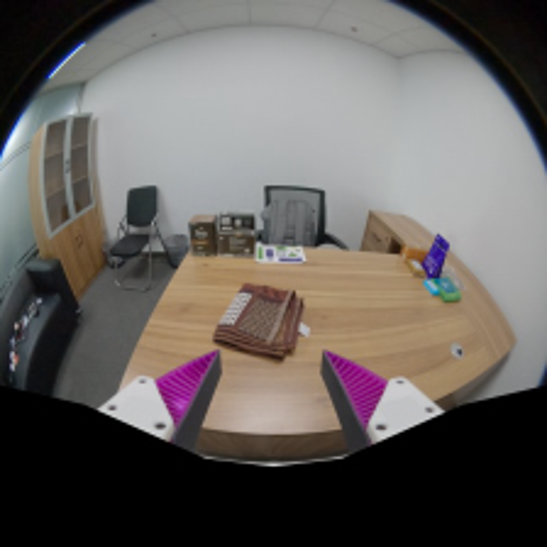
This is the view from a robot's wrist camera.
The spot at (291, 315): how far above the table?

approximately 3.2 cm

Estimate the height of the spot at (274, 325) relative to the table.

approximately 3.8 cm

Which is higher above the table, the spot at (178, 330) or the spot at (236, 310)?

the spot at (236, 310)

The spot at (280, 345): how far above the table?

approximately 3.2 cm

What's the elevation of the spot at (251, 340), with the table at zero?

approximately 2.8 cm

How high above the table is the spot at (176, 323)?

approximately 0.0 cm

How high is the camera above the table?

approximately 42.2 cm

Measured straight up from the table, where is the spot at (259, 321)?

approximately 3.8 cm

